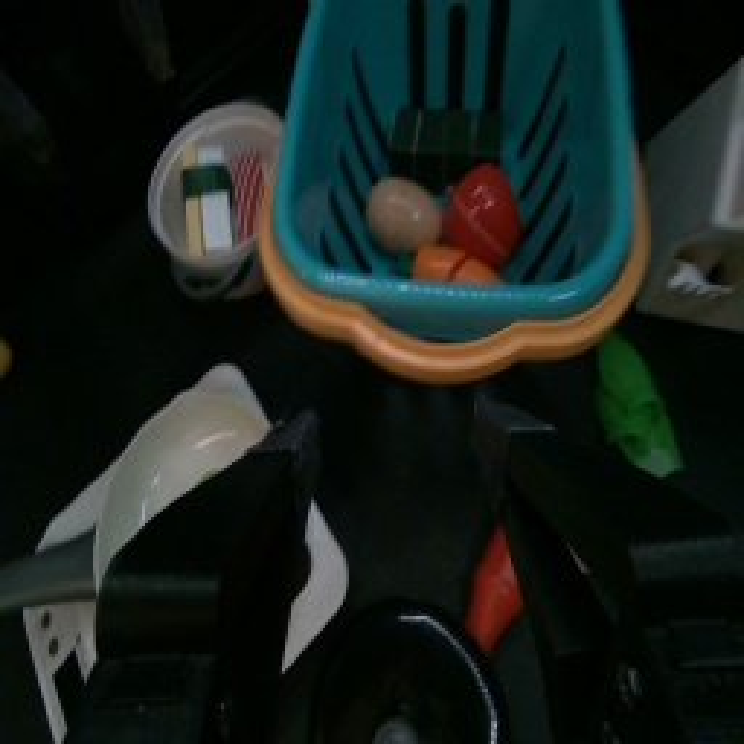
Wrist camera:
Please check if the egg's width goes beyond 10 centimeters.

no

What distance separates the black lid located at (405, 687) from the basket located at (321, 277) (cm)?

approx. 16.6 centimeters

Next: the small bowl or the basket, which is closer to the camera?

the basket

